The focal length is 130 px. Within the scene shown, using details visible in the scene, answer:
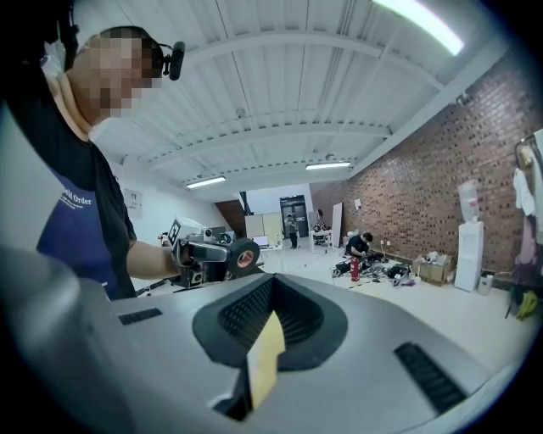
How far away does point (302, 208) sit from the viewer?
6.03 meters

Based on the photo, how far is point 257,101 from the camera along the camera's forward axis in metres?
1.53

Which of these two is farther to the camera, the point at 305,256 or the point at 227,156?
the point at 305,256

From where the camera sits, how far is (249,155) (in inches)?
122.07

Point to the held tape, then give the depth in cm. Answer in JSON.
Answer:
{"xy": [244, 255], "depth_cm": 23.8}

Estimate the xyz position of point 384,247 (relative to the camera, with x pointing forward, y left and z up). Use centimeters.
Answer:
(259.9, -283.8, -94.1)

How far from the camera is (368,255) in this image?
9.005 ft

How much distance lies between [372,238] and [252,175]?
382.2 cm

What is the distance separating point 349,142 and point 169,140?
13.179 ft

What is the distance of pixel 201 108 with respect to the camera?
4.760 ft

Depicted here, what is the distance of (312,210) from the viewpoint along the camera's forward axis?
6012 millimetres

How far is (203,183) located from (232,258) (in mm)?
3649

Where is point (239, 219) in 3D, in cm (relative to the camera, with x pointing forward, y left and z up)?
(621.5, 169.1, -43.2)

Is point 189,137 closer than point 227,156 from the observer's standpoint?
Yes

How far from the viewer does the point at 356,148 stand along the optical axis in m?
2.93

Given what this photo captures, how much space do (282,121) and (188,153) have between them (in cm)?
198.9

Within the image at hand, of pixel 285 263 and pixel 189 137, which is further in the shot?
pixel 285 263

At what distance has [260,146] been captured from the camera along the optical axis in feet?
9.02
